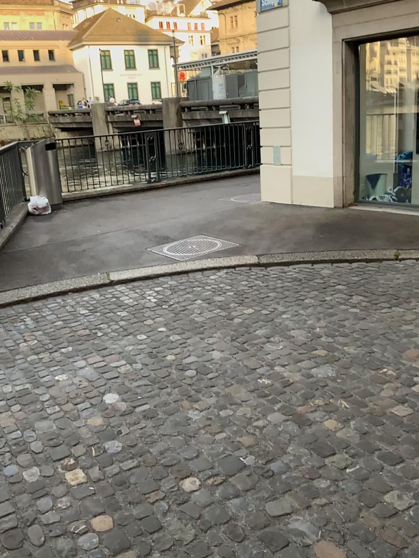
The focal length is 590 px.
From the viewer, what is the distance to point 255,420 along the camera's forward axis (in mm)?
2995

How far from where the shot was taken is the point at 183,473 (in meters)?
2.61

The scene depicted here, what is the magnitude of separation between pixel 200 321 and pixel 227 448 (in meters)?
1.80

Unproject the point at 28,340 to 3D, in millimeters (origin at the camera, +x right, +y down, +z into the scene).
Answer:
(-1378, 474, 4497)

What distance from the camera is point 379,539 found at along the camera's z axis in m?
2.13

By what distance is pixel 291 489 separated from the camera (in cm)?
244

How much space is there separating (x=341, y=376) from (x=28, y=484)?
174 cm

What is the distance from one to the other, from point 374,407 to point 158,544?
4.37ft

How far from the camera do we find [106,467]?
107 inches

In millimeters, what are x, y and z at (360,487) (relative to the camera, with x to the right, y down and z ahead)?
(601, 831, 2413)

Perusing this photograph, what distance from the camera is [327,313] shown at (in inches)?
174

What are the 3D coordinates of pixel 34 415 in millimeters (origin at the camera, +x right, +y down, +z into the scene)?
(-975, 760, 3301)

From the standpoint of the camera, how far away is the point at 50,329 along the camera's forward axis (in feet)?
15.4

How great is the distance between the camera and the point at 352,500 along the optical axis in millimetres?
2336

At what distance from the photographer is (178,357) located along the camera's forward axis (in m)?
3.89

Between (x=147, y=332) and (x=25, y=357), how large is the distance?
88 cm
